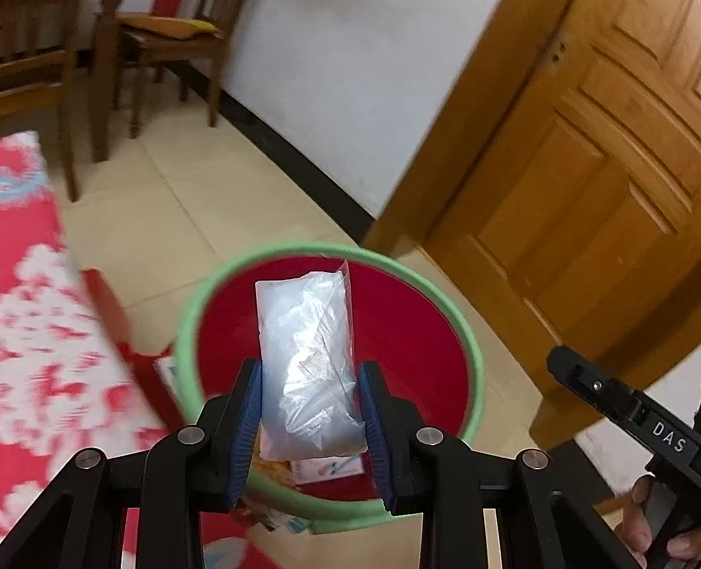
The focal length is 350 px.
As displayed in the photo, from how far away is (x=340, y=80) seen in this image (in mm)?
1074

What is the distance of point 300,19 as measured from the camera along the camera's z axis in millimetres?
1063

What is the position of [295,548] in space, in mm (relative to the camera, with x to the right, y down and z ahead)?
(-97, 541, 564)

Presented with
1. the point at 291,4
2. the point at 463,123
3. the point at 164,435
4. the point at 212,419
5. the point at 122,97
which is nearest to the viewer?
the point at 212,419

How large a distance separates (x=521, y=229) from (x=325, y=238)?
0.69m

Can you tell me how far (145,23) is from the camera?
959mm

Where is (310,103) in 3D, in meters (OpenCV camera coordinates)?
(-0.138, -0.682, 1.196)

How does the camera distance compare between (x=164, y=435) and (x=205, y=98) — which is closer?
(x=164, y=435)

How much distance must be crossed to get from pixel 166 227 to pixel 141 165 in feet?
1.20

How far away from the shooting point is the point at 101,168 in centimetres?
99.2

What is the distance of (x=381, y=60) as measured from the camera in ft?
3.12

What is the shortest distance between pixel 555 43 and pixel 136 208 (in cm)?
146.1

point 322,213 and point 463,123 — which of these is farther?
point 322,213

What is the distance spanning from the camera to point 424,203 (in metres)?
1.10

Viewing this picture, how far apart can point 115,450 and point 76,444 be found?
0.02 m

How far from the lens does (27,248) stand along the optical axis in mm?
175

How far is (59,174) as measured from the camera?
0.88 m

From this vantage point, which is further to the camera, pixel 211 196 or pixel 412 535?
pixel 211 196

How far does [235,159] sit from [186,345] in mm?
1296

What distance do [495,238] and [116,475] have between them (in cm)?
127.9

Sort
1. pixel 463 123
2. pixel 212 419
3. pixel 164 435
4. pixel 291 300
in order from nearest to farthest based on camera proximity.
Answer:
pixel 212 419, pixel 291 300, pixel 164 435, pixel 463 123

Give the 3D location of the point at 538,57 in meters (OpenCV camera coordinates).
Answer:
(0.629, -0.717, 0.844)

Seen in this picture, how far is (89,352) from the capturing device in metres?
0.16
